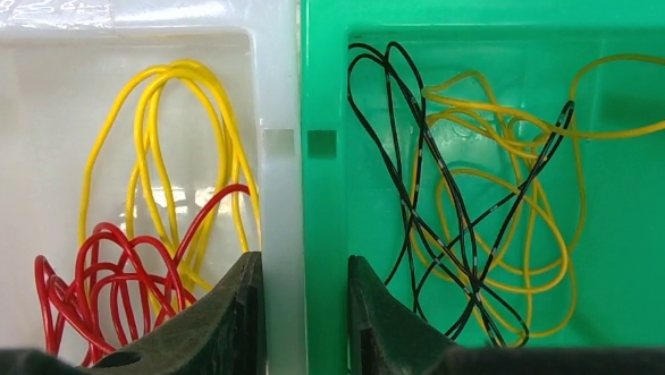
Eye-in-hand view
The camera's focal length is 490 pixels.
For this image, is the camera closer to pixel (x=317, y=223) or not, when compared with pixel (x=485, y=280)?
yes
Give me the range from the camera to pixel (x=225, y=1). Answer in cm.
I'd say 10.7cm.
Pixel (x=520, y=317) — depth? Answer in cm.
The camera is 20.9cm from pixel (x=520, y=317).
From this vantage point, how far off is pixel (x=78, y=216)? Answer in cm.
Approximately 20.2cm.
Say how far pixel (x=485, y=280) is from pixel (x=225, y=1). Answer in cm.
My estimate is 15.3cm.
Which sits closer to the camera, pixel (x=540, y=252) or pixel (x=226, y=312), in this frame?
Pixel (x=226, y=312), it seems.
